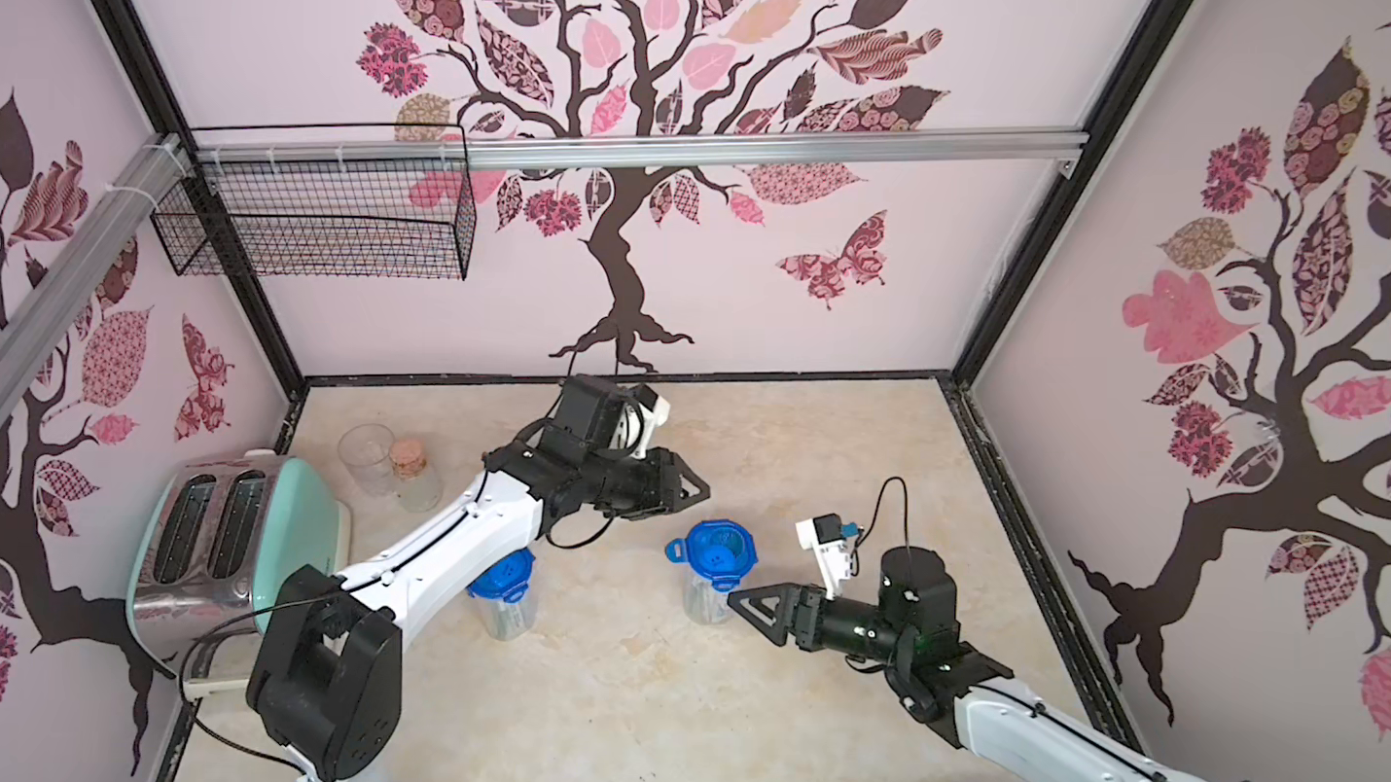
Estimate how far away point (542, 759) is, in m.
0.84
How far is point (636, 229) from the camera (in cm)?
106.8
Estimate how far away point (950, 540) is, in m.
1.03
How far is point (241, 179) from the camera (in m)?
0.95
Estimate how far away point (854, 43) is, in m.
0.87
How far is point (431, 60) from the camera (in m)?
0.87
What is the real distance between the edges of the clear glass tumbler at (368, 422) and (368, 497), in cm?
11.7
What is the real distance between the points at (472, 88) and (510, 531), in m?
0.61
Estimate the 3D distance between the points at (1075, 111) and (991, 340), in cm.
37.2
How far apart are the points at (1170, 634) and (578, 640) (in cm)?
71.7
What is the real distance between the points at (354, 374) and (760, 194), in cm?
76.9
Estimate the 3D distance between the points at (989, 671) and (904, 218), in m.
0.71
